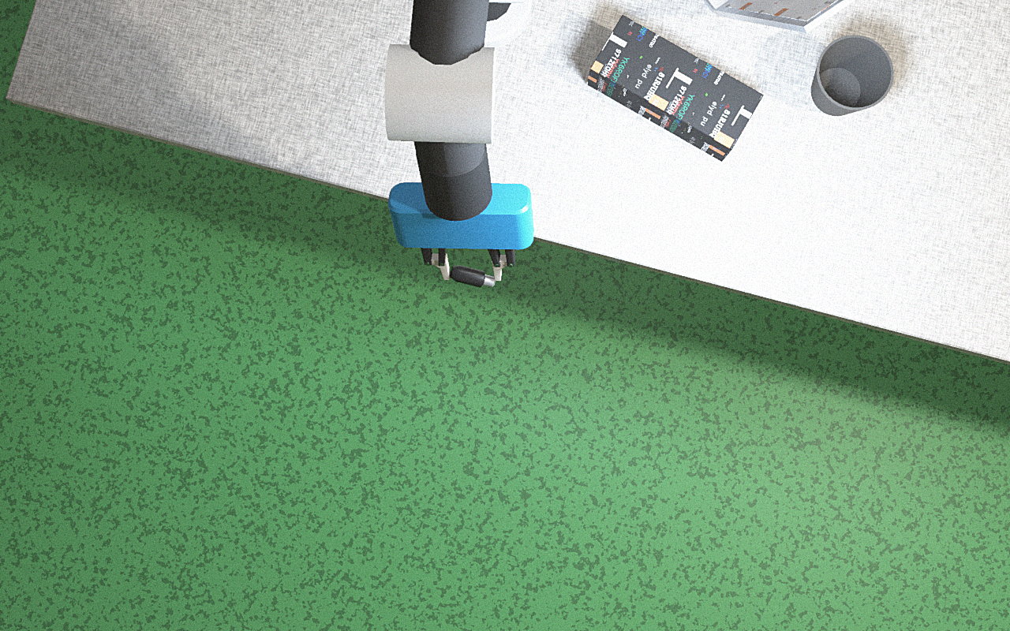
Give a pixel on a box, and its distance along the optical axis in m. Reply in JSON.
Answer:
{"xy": [673, 88], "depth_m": 1.336}

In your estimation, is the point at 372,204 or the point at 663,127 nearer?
the point at 663,127

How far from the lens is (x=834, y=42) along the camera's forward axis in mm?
1329

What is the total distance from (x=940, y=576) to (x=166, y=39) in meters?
1.713

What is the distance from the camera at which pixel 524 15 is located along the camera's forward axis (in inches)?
54.14

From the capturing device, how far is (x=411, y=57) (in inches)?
39.48

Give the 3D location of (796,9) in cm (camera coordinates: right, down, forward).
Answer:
(31.7, -33.3, 125.5)

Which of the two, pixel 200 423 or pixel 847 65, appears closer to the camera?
pixel 847 65

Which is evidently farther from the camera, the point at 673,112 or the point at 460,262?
the point at 460,262

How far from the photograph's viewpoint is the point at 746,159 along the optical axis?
1394 millimetres

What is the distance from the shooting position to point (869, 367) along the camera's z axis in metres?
2.262

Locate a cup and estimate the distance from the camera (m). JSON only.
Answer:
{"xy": [851, 76], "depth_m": 1.400}

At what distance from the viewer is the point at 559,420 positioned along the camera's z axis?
2.252 metres

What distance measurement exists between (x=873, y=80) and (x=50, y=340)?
163.6 cm

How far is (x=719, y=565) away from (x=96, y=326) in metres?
1.300

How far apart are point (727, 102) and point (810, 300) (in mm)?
257

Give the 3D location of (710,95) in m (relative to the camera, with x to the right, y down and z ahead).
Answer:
(0.237, -0.254, 1.335)

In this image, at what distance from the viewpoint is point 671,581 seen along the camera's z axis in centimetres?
222.4

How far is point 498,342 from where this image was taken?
2.266 metres
